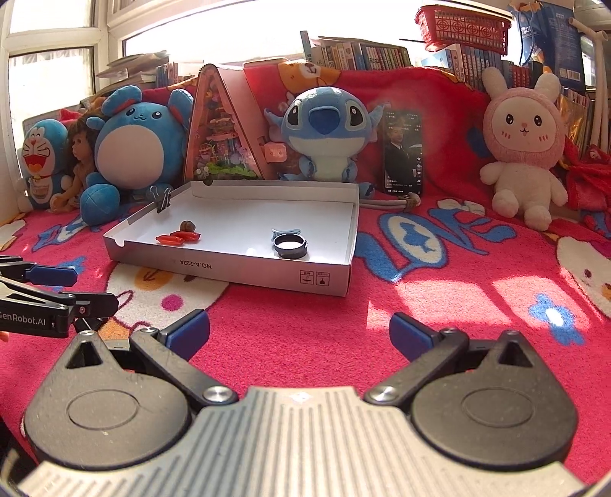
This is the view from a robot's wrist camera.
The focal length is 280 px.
Question: How far away from the viewer does the surface at column 307, row 53 sit?
Answer: 49.5 centimetres

Question: How far away from the viewer does the surface at column 128, row 329 sit?
Answer: 21.2 centimetres

Question: How far away from the viewer does the surface at column 382, row 16 sit?
Answer: 54.1 centimetres

Question: How far away from the viewer does the surface at column 425, row 258 sit?
Answer: 30.0 centimetres

Question: How far away from the viewer does the surface at column 147, row 58 sit?
Answer: 50.7 centimetres

